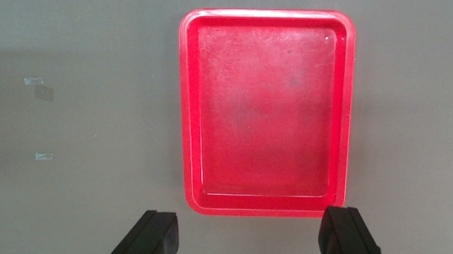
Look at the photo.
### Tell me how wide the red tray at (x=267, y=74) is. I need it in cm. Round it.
26

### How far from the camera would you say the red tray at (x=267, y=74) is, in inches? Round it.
21

